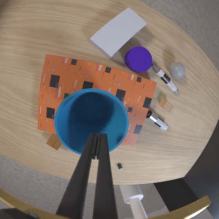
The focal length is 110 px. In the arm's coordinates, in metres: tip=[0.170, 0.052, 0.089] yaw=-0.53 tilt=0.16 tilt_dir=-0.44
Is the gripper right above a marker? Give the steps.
Marker: pixel (165, 79)
Where the gripper would land: (94, 107)
Gap right in the image: about 0.152 m
Gap up in the image: about 0.054 m
Image right, in the arm's axes = (cos(yaw), sin(yaw)) = (cos(-0.53), sin(-0.53)) = (0.863, -0.506)
Image up, in the arm's axes = (-sin(yaw), cos(yaw)) = (0.506, 0.863)
Move = gap right * image right + gap up * image up = 0.152 * (0.863, -0.506) + 0.054 * (0.506, 0.863) = (0.158, -0.030) m
New position = tip + move = (0.170, 0.052) + (0.158, -0.030) = (0.328, 0.022) m
Length of the move = sqrt(0.158^2 + (-0.030)^2) = 0.161 m
Lined up (within 0.02 m)? 0.161 >= 0.02, so no
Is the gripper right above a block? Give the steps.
Block: pixel (54, 141)
Where the gripper would land: (94, 107)
Gap right in the image: about -0.095 m
Gap up in the image: about -0.077 m
Image right, in the arm's axes = (cos(yaw), sin(yaw)) = (cos(-0.53), sin(-0.53)) = (0.863, -0.506)
Image up, in the arm's axes = (-sin(yaw), cos(yaw)) = (0.506, 0.863)
Move = gap right * image right + gap up * image up = -0.095 * (0.863, -0.506) + (-0.077) * (0.506, 0.863) = (-0.121, -0.018) m
New position = tip + move = (0.170, 0.052) + (-0.121, -0.018) = (0.049, 0.034) m
Length of the move = sqrt((-0.121)^2 + (-0.018)^2) = 0.122 m
Lined up (within 0.02 m)? 0.122 >= 0.02, so no
